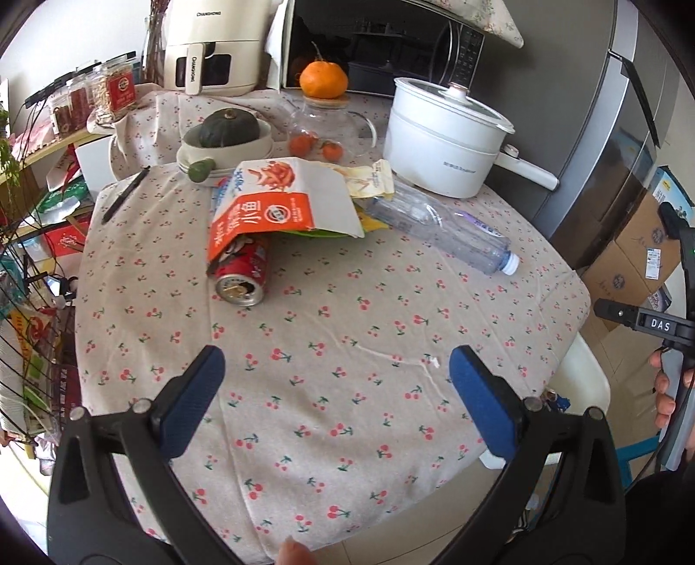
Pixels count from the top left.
### What's the camera depth reading for the surface at column 411, row 262?
(A) 55 centimeters (B) 33 centimeters (C) 20 centimeters (D) 90 centimeters
B

### How much distance separates the camera from the surface at column 216, row 237?
(A) 25 centimeters (B) 89 centimeters (C) 47 centimeters (D) 167 centimeters
A

### Work out how far the surface at column 239, row 186 is from the camera's viewpoint.
(A) 26 centimeters (B) 14 centimeters
A

### Find which of the surface at column 364, row 454 and the surface at column 345, row 170 lies farther from the camera.
(A) the surface at column 364, row 454 (B) the surface at column 345, row 170
B

### For this image, is the camera closer to the surface at column 336, row 105 or not, when compared with the surface at column 446, row 101?
(A) No (B) Yes
A

### What's the straight distance from the surface at column 336, row 105 over to the surface at column 345, row 170?
(A) 36 centimeters (B) 13 centimeters (C) 60 centimeters (D) 22 centimeters
B

### Not the pixel distance, the real one: how far is the surface at column 446, row 101 from the surface at column 411, row 262?
(A) 25 centimeters (B) 37 centimeters (C) 17 centimeters
A

